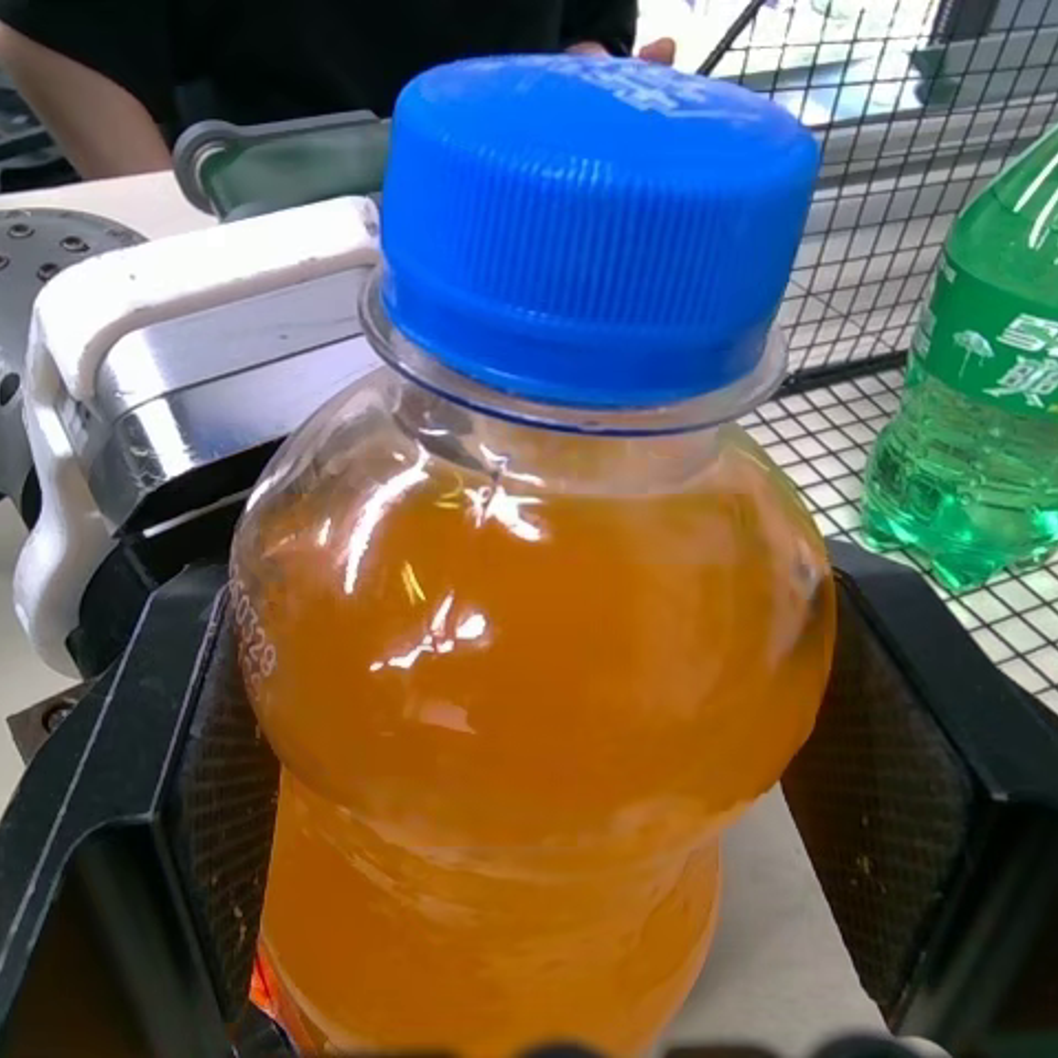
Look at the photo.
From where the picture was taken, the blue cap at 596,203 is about 5.1 centimetres away.
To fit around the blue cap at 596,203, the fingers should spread 2.8 centimetres.
